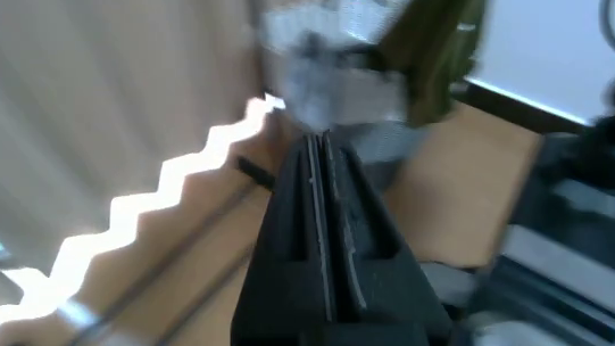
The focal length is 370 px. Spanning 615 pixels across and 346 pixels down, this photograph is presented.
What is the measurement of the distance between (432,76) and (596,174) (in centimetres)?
34.6

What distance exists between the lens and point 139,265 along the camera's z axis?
0.996m

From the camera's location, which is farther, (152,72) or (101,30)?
(152,72)

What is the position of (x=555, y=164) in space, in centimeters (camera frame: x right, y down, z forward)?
(35.6, -1.3, 55.1)

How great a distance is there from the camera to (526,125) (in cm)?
135.6

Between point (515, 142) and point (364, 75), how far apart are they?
0.766 meters

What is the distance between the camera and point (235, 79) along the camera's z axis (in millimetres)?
1164

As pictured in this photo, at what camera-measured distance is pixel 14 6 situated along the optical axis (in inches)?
24.37

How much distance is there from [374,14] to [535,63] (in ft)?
2.050

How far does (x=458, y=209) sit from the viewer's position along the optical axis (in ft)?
3.617

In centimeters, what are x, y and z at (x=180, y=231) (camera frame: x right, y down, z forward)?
(-36.6, 16.7, 105.9)

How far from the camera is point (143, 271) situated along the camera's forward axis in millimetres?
986

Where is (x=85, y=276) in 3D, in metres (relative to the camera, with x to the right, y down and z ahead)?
(-0.594, 0.276, 0.976)

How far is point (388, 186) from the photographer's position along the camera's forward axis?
3.634ft

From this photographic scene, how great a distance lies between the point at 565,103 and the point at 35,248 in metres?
1.614

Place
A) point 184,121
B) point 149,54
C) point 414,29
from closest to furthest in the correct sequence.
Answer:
point 414,29
point 149,54
point 184,121

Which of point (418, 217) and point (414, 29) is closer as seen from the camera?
point (414, 29)

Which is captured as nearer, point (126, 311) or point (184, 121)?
point (126, 311)

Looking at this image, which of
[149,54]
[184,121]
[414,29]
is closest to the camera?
[414,29]

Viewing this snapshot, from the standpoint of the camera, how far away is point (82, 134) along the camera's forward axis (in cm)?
84.7

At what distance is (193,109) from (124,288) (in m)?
0.521

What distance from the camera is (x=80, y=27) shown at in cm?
70.9

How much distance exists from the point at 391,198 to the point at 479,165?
33.0 cm
